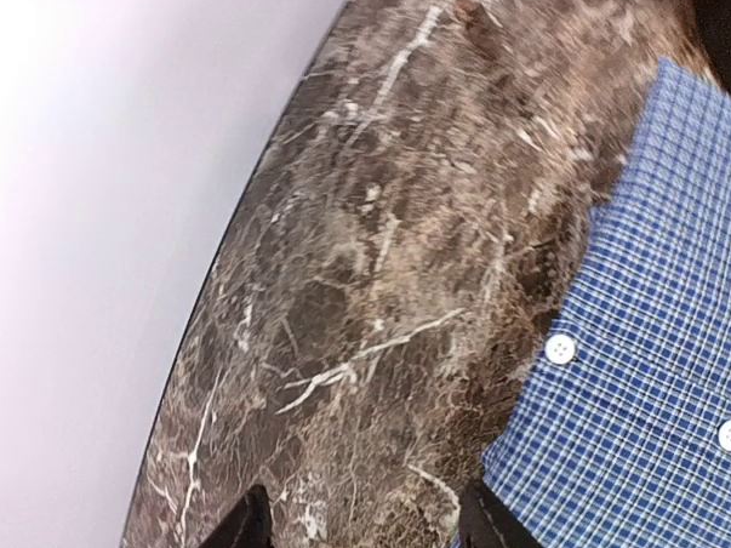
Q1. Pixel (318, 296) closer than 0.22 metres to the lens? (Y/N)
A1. N

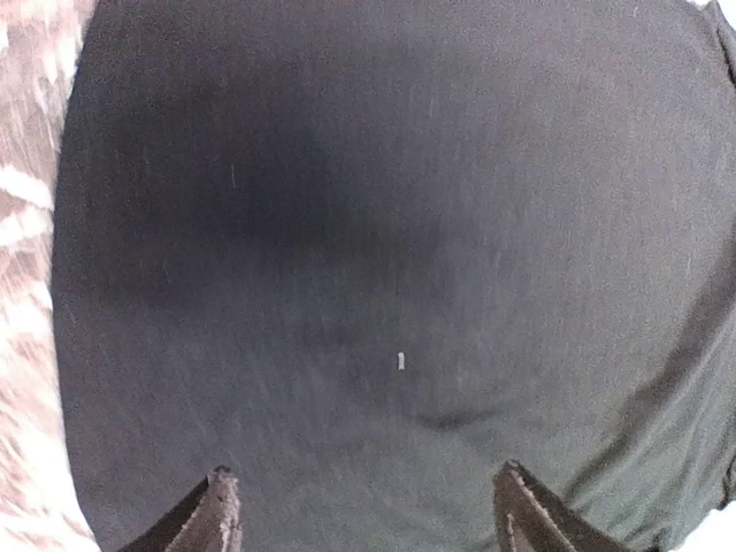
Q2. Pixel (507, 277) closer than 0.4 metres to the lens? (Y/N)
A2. Y

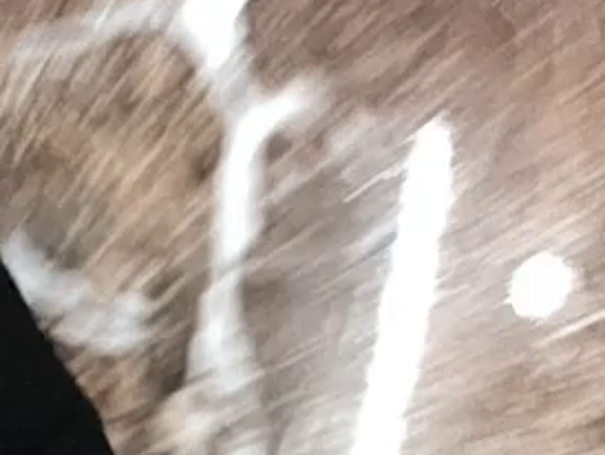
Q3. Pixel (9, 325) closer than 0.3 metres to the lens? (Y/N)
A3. Y

